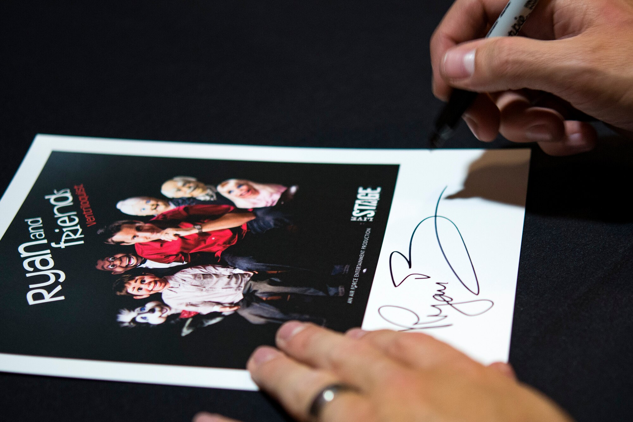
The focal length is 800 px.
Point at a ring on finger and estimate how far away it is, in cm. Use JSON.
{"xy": [328, 397], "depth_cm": 34.5}
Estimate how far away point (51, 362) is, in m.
0.40
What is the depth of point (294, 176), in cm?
49.7
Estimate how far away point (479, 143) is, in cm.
51.4
